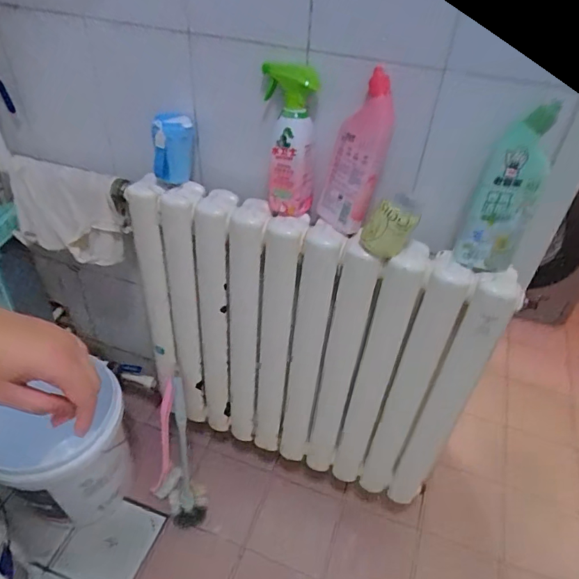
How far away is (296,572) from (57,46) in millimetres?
1204

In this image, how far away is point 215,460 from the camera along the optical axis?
4.038 ft

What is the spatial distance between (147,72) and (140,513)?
0.989 meters

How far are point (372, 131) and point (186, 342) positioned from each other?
581mm

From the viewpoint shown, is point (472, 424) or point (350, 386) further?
point (472, 424)

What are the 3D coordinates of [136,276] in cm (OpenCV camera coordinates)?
(-37.0, -3.1, 111.8)

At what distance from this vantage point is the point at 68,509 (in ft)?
3.260

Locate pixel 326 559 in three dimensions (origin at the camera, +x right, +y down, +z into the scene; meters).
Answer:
(0.088, 0.640, 1.099)

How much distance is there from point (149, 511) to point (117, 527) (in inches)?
3.12

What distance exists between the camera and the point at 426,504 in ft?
3.874

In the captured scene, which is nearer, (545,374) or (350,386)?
(350,386)

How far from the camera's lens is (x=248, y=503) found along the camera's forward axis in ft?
3.833

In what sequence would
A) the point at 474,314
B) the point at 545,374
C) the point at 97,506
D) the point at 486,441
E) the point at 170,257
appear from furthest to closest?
1. the point at 545,374
2. the point at 486,441
3. the point at 97,506
4. the point at 170,257
5. the point at 474,314

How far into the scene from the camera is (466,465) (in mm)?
1287

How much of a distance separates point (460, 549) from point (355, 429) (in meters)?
0.443

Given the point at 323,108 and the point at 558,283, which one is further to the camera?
the point at 558,283

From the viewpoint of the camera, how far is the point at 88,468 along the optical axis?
0.978 meters

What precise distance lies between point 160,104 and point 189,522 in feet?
3.115

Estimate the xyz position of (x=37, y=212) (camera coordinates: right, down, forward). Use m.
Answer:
(-0.498, -0.152, 0.917)

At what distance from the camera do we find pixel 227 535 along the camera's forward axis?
43.78 inches

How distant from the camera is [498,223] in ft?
2.252

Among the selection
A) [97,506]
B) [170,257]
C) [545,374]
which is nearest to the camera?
[170,257]

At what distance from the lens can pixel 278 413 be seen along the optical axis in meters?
1.066
